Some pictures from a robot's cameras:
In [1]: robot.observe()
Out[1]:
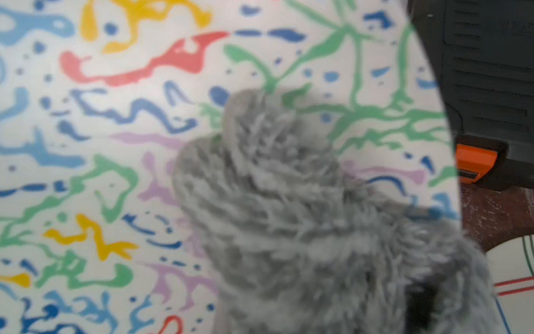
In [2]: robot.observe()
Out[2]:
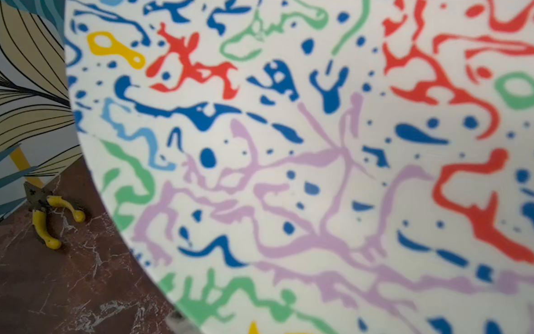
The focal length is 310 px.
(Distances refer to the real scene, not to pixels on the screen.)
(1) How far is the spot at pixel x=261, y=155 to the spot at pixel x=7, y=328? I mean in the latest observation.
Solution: approx 45cm
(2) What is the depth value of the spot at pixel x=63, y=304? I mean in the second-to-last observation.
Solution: Approximately 11cm.
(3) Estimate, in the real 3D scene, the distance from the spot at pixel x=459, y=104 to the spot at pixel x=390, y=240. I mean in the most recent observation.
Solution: They're about 4cm apart.
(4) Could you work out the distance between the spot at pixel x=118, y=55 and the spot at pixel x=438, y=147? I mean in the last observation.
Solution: They're about 10cm apart.
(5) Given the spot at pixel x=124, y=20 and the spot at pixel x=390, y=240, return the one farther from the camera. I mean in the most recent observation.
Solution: The spot at pixel x=124, y=20 sits farther back.
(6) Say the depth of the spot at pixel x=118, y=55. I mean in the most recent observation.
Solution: 11cm, roughly.
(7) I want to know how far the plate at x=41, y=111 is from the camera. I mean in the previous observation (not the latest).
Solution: I'd estimate 9cm.
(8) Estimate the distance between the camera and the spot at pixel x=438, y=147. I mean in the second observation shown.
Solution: I'd estimate 7cm.
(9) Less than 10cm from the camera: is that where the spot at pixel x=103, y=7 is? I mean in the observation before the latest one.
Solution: yes
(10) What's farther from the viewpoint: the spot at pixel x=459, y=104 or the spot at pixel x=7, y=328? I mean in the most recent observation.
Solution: The spot at pixel x=7, y=328 is the farther one.
